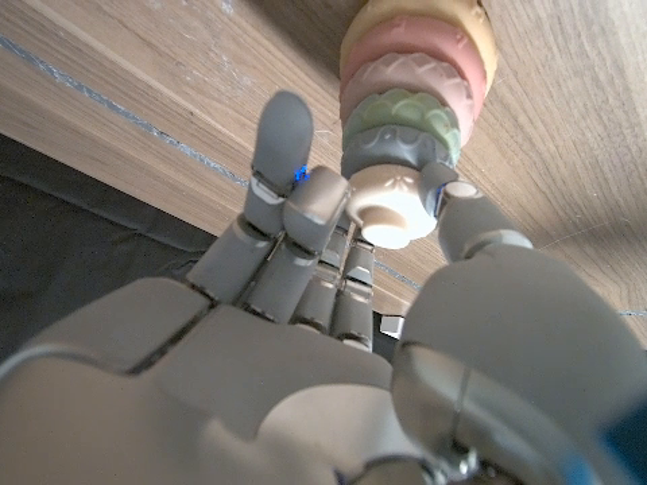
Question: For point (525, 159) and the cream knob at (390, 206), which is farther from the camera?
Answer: point (525, 159)

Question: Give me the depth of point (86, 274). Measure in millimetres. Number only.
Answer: 476

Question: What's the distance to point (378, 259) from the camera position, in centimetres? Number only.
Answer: 49.5

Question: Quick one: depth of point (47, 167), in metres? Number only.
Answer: 0.475

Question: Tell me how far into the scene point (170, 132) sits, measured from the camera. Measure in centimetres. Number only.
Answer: 33.3

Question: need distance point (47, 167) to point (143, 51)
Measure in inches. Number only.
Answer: 14.2

